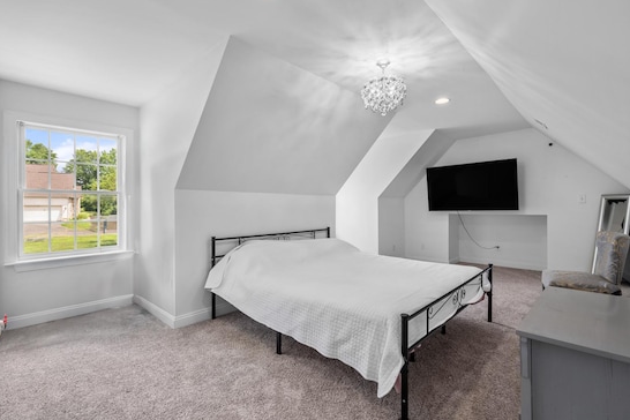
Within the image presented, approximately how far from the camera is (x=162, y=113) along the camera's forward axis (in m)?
3.43

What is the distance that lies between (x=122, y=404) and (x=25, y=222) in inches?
98.2

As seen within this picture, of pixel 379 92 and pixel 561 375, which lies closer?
pixel 561 375

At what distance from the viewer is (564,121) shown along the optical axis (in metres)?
2.64

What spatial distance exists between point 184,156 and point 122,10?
126 centimetres

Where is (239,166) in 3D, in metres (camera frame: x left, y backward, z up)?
(0.85, -3.49, 0.49)

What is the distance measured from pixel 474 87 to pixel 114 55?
351 cm

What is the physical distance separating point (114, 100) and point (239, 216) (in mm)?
2022

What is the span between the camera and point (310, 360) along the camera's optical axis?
8.18 ft

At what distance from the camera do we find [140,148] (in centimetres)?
393

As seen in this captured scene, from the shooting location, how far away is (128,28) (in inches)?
89.2

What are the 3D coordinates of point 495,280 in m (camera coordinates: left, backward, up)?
(-2.79, -4.75, -1.09)

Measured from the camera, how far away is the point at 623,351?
40.4 inches

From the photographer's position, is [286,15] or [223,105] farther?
[223,105]

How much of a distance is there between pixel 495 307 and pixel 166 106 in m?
4.35

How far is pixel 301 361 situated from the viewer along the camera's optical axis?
248 cm

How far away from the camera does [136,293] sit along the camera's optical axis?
3.93 meters

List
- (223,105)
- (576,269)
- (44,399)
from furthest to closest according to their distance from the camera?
(576,269), (223,105), (44,399)

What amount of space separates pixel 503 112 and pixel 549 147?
1461 millimetres

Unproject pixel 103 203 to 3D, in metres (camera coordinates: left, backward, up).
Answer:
(2.57, -3.79, 0.08)

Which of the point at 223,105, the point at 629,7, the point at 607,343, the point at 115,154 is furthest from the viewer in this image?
the point at 115,154

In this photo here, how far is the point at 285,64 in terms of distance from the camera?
111 inches

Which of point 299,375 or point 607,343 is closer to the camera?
point 607,343
